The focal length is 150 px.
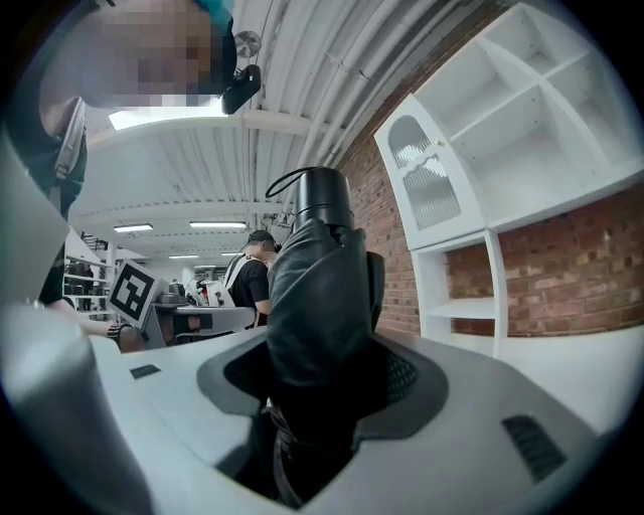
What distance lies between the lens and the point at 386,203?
1.033 m

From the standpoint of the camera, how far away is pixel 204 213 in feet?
8.560

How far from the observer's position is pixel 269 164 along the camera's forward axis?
1.962 meters

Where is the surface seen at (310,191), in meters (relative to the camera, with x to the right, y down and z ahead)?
(-0.010, -0.047, 0.107)

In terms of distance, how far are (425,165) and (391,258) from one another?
68.2 centimetres

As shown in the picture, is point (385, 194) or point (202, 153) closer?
point (385, 194)

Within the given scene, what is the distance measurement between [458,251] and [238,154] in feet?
8.116

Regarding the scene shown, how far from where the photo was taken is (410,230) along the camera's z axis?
0.546 metres

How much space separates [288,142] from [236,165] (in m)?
0.850

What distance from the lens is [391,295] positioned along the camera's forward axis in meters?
1.023

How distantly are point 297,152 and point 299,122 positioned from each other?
0.580 metres

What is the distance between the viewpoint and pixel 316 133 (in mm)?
1189

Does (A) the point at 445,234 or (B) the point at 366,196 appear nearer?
(A) the point at 445,234

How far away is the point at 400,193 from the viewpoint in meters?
0.571

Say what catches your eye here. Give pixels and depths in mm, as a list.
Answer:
- umbrella [316, 331]: 69 mm

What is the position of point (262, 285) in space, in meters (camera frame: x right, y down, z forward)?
(-0.328, 0.165, 0.763)

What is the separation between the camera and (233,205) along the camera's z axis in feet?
8.935

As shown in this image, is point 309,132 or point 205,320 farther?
point 309,132
